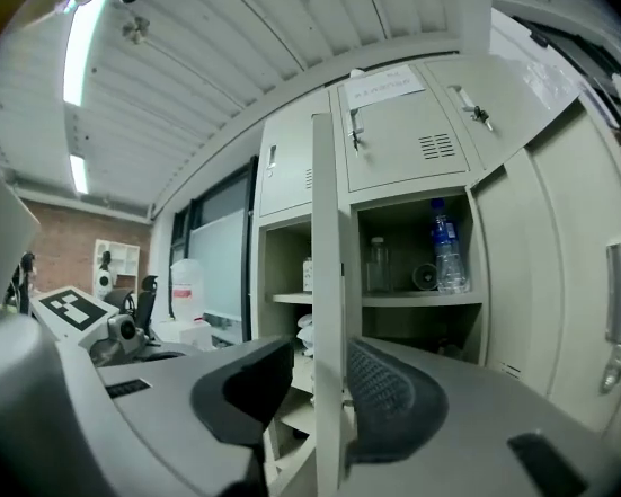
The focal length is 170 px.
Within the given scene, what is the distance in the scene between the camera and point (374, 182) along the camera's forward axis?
0.348 meters

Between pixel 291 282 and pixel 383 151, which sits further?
pixel 291 282

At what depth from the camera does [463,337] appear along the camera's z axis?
0.318 m

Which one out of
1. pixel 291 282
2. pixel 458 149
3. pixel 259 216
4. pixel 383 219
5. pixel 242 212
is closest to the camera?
pixel 458 149

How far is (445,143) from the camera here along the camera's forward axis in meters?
0.272

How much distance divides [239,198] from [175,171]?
1569mm

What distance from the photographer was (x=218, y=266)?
2.014m

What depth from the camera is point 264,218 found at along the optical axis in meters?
0.512

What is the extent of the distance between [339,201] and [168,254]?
400.6 centimetres

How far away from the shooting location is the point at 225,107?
55.74 inches

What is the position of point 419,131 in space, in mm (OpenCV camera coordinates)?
(245, -267, 304)

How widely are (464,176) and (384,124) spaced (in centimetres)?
22.7

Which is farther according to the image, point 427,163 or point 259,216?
point 259,216

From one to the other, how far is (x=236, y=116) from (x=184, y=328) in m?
2.125

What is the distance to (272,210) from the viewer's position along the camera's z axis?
1.638 feet

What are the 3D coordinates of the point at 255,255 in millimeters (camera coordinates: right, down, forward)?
(-169, 20, 510)

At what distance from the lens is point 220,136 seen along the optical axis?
67.29 inches

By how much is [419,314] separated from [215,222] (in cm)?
245.4

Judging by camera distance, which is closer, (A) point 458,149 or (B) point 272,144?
(A) point 458,149

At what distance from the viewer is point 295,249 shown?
0.637 m

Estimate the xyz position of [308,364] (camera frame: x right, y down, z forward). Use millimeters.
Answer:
(-8, 353, 461)

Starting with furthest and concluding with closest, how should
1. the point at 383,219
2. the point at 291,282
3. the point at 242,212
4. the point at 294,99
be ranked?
the point at 242,212 > the point at 294,99 > the point at 291,282 > the point at 383,219

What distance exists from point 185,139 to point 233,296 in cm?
209.6
